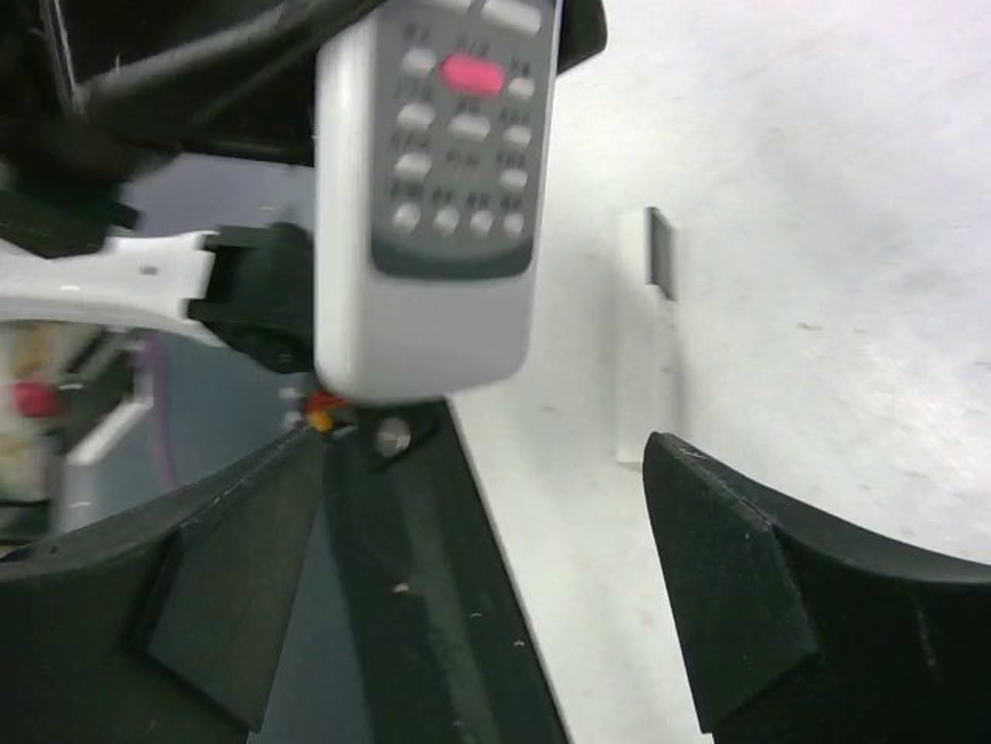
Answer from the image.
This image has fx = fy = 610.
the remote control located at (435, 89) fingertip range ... 8.0 centimetres.
